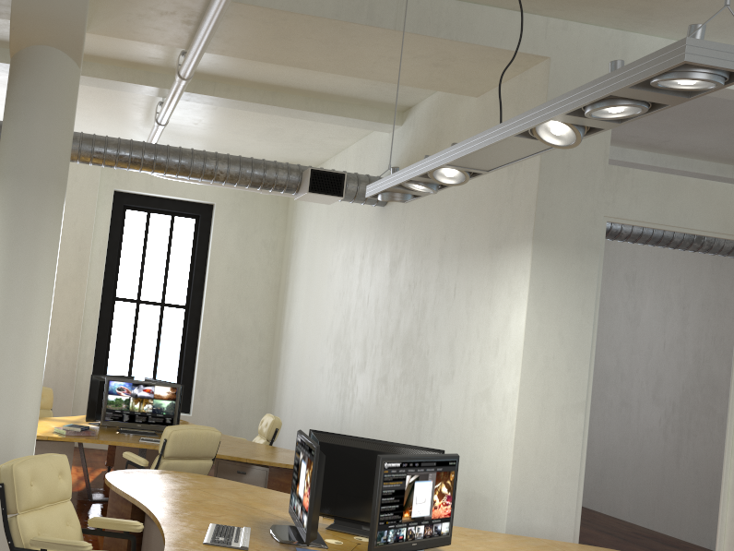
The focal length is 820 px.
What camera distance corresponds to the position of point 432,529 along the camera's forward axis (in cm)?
454

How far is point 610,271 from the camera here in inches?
528

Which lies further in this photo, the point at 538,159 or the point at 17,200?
the point at 538,159

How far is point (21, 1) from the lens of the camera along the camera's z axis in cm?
528

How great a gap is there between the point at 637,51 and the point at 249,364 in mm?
7522

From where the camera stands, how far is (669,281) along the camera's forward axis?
12.3 m

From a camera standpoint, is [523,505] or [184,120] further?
[184,120]

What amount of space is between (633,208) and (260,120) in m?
4.51

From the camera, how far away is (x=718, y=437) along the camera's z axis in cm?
1110

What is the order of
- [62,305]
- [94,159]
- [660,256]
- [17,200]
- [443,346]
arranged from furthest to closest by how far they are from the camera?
[660,256] → [62,305] → [94,159] → [443,346] → [17,200]

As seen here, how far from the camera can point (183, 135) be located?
415 inches

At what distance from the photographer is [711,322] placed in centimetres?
1149

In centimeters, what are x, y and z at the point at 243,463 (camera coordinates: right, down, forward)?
(-116, 181, 778)

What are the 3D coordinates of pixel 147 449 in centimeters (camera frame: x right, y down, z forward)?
(-255, 207, 937)

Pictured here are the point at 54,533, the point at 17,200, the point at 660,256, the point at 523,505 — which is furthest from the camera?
the point at 660,256

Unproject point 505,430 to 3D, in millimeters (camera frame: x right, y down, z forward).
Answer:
(991, 1148, 6405)

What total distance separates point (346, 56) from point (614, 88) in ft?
11.7

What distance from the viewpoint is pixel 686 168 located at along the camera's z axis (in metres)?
10.3

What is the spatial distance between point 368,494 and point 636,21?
4.06 m

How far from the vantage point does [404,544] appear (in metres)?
4.30

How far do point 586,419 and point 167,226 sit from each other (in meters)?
15.3

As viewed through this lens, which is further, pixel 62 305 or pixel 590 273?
pixel 62 305

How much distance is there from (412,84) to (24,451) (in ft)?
14.5
